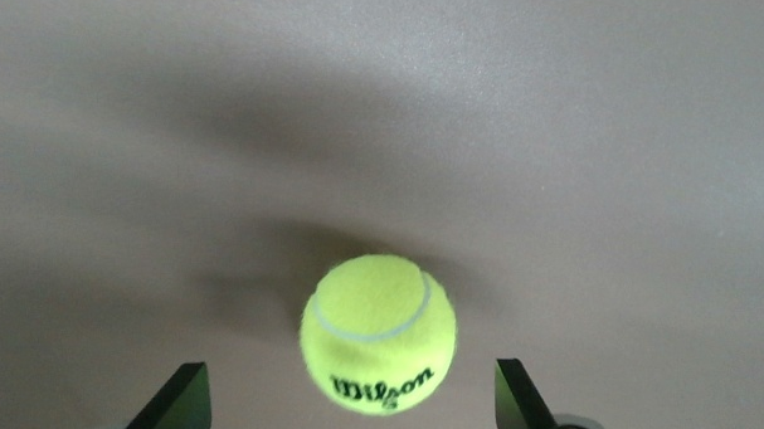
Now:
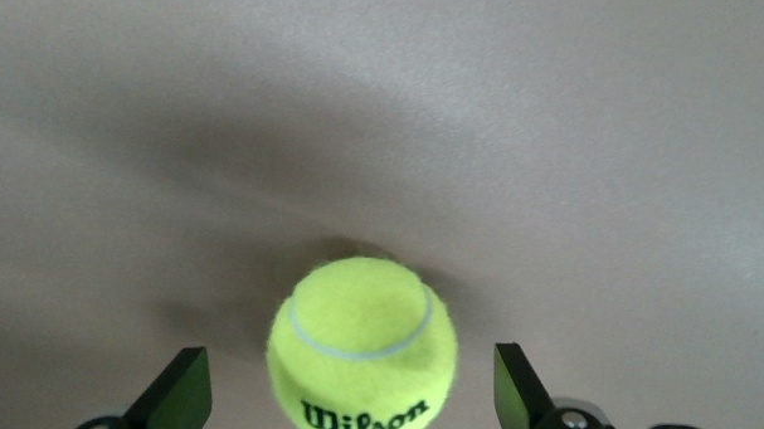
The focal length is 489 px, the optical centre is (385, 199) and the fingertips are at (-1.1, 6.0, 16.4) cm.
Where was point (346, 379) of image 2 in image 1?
[363, 357]
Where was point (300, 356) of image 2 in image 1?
[325, 341]
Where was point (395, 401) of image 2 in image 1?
[405, 371]
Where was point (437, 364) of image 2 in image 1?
[438, 338]
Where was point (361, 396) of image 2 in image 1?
[377, 369]
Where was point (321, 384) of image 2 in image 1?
[344, 362]
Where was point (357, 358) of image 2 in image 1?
[371, 340]
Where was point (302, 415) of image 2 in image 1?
[332, 388]
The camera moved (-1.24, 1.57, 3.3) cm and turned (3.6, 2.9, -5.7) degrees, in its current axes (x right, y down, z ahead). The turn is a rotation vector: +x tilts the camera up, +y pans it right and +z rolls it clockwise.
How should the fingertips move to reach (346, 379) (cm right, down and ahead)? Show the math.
Match in image 1: (363, 357)
Lens distortion: small
Corrected for the turn = (363, 357) rotated by (-3.6, -2.9, 5.7) degrees = (320, 388)
Disparity in x = 320 - 346 = -26 px
Pixels from centre = 320 - 385 = -65 px
Depth = (focal length * move right - pixels from centre * move ahead) / disparity = (489 * (-1.24) - (-65) * 3.3) / (-26) = (-606.36 - (-214.5)) / (-26) = -391.86 / (-26) = 15.1 cm
Right of the camera = (x - centre x) * depth / focal length = (346 - 385) * 15.1 / 489 = -1.2 cm
Down from the camera = (y - centre y) * depth / focal length = (379 - 199) * 15.1 / 489 = 5.6 cm
From the fingertips = (right, down, depth) - fingertips = (-1.2, 5.6, 15.1) - (-1.1, 6.0, 16.4) = (-0.1, -0.4, -1.3) cm
Between the fingers? yes
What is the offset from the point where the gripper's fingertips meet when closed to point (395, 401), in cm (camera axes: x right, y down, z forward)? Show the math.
Match in image 1: (405, 371)
Lens distortion: small
Corrected for the turn = (405, 371) rotated by (-3.6, -2.9, 5.7) degrees = (361, 406)
Disparity in x = 361 - 395 = -34 px
Pixels from centre = 361 - 385 = -24 px
Depth = (focal length * move right - pixels from centre * move ahead) / disparity = (489 * (-1.24) - (-24) * 3.3) / (-34) = (-606.36 - (-79.2)) / (-34) = -527.16 / (-34) = 15.5 cm
Right of the camera = (x - centre x) * depth / focal length = (395 - 385) * 15.5 / 489 = 0.3 cm
Down from the camera = (y - centre y) * depth / focal length = (401 - 199) * 15.5 / 489 = 6.4 cm
From the fingertips = (right, down, depth) - fingertips = (0.3, 6.4, 15.5) - (-1.1, 6.0, 16.4) = (1.4, 0.4, -0.9) cm
Between the fingers? yes
